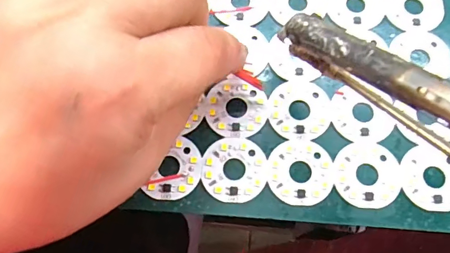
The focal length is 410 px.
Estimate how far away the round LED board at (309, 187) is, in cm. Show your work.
Edge pixels: (299, 140), (299, 205)
True size ≈ 3.0 cm
Apparent size = 205 - 140 = 65 px
Distance = focal length × true size / apparent size = 410 × 3.0 / 65 = 18.9 cm
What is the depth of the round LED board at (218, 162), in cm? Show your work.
Edge pixels: (201, 171), (266, 171)
True size ≈ 3.0 cm
Apparent size = 266 - 201 = 65 px
Distance = focal length × true size / apparent size = 410 × 3.0 / 65 = 18.9 cm
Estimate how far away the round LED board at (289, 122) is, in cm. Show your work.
Edge pixels: (268, 109), (331, 109)
True size ≈ 3.1 cm
Apparent size = 331 - 268 = 63 px
Distance = focal length × true size / apparent size = 410 × 3.1 / 63 = 20.2 cm
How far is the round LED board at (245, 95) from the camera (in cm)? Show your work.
Edge pixels: (204, 106), (267, 106)
True size ≈ 3.1 cm
Apparent size = 267 - 204 = 63 px
Distance = focal length × true size / apparent size = 410 × 3.1 / 63 = 20.2 cm
